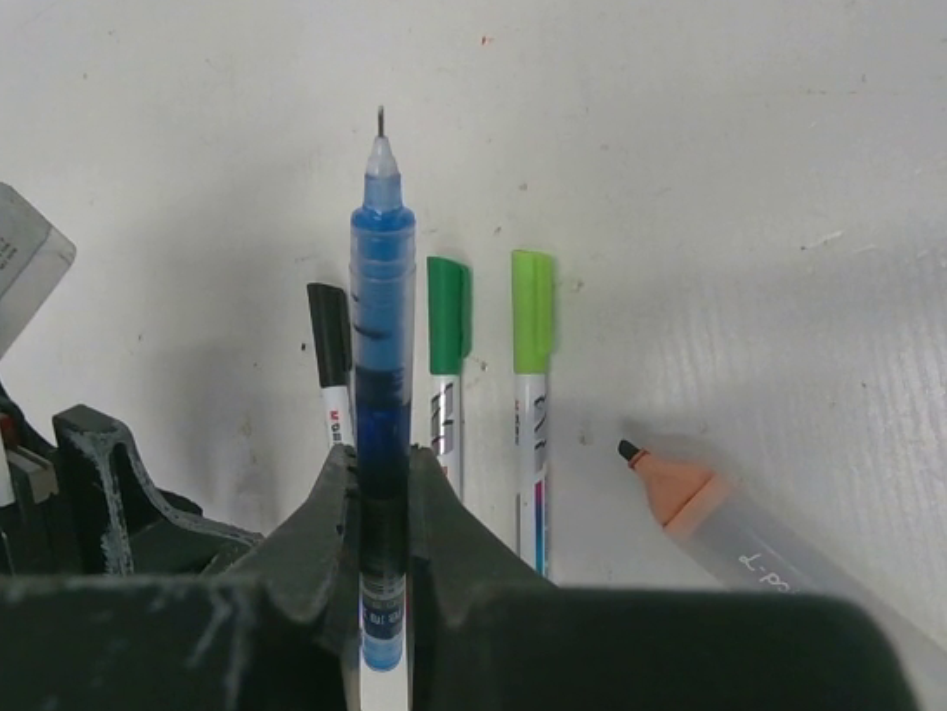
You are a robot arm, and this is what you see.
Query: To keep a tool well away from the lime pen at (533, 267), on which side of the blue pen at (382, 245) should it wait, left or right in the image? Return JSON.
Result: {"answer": "left"}
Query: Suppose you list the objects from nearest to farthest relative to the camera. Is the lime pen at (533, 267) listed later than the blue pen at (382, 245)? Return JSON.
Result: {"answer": "yes"}
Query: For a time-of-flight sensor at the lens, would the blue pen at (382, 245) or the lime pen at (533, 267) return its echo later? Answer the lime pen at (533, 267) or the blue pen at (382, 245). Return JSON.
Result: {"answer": "the lime pen"}
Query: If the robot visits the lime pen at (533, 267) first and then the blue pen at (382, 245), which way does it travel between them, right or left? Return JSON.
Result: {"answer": "left"}
